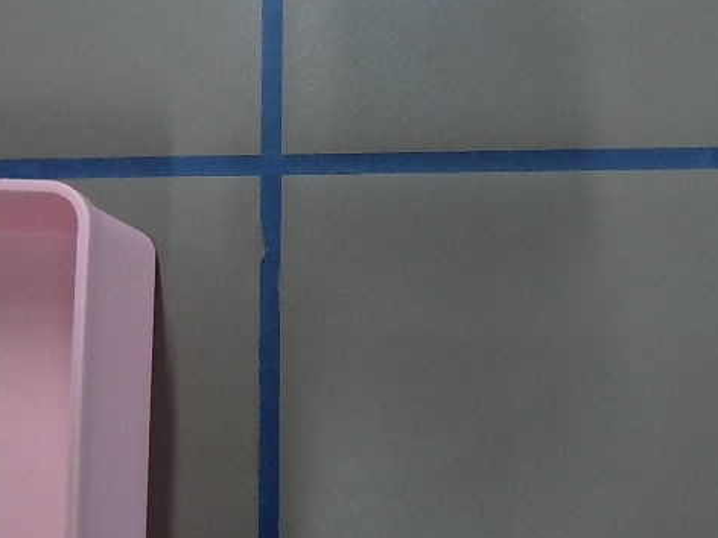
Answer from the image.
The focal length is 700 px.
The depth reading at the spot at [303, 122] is 34.1 cm.
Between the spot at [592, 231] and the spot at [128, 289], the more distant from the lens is the spot at [592, 231].
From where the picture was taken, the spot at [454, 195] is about 33.9 cm away.
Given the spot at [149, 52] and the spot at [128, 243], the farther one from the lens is the spot at [149, 52].
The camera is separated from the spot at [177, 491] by 33.8 cm.
